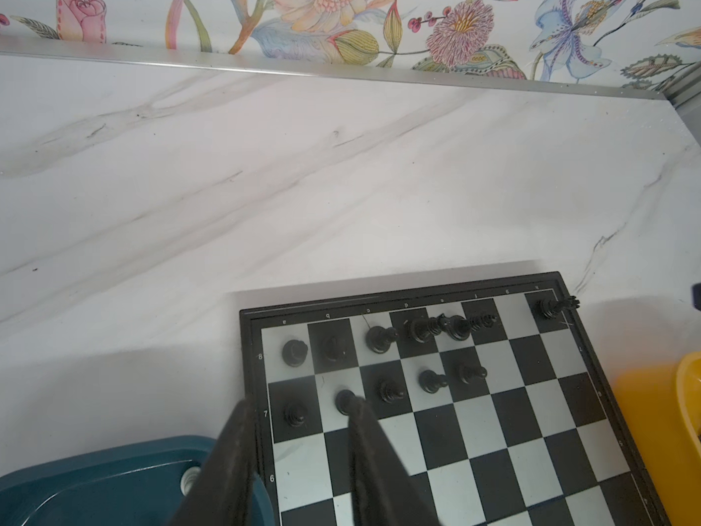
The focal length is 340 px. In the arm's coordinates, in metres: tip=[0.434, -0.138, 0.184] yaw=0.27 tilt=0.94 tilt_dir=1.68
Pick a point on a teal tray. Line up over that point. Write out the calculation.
Teal tray: at (63, 496)
Spot straight below the gripper: (250, 410)
Gap right in the picture ≈ -0.111 m
Gap up in the picture ≈ -0.043 m
Picture right, in the arm's axes = (cos(yaw), sin(yaw)) = (cos(0.27), sin(0.27)) = (0.964, 0.267)
Picture up, in the arm's axes = (-sin(yaw), cos(yaw)) = (-0.267, 0.964)
Move = gap right × picture right + gap up × picture up = -0.111 × (0.964, 0.267) + (-0.043) × (-0.267, 0.964) = (-0.096, -0.071) m
Target = tip + move = (0.434, -0.138) + (-0.096, -0.071) = (0.338, -0.209) m
Distance to move = √((-0.096)² + (-0.071)²) = 0.119 m
Lined up already (within 0.02 m)? 0.119 ≥ 0.02, so no
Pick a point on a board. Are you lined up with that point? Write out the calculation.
Board: at (476, 429)
Spot straight below the gripper: (250, 410)
Gap right in the picture ≈ 0.171 m
Gap up in the picture ≈ -0.014 m
Picture right, in the arm's axes = (cos(yaw), sin(yaw)) = (cos(0.27), sin(0.27)) = (0.964, 0.267)
Picture up, in the arm's axes = (-sin(yaw), cos(yaw)) = (-0.267, 0.964)
Move = gap right × picture right + gap up × picture up = 0.171 × (0.964, 0.267) + (-0.014) × (-0.267, 0.964) = (0.169, 0.032) m
Target = tip + move = (0.434, -0.138) + (0.169, 0.032) = (0.603, -0.106) m
Distance to move = √(0.169² + 0.032²) = 0.172 m
Lined up (within 0.02 m)? 0.172 ≥ 0.02, so no
